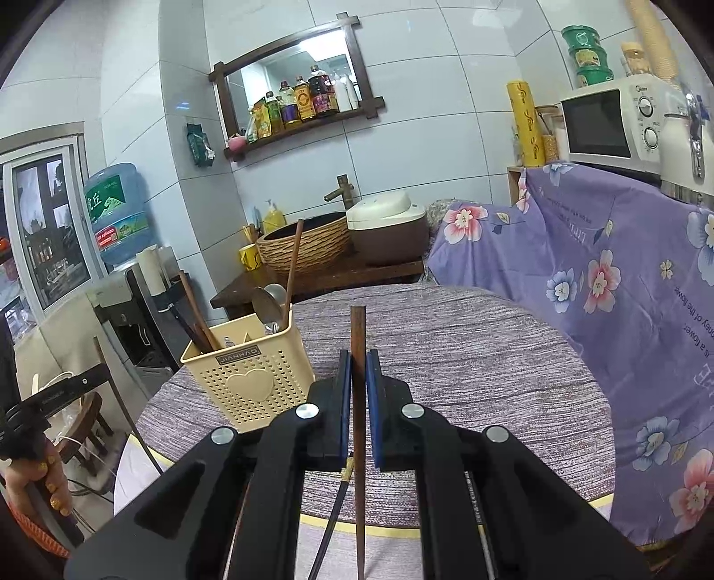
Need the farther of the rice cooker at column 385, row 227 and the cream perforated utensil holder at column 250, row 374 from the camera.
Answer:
the rice cooker
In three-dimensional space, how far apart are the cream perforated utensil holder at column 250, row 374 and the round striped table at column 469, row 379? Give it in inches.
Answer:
approximately 10.9 in
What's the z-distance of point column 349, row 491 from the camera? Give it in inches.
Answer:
approximately 9.1 in
